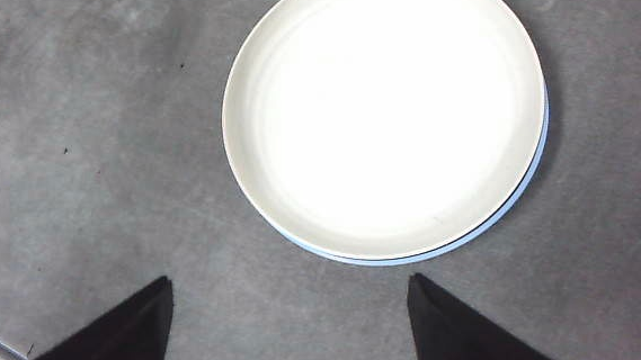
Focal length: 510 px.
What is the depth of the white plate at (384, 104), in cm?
32.8
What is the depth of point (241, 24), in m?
0.42
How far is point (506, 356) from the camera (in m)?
0.08
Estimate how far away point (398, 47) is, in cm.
36.5
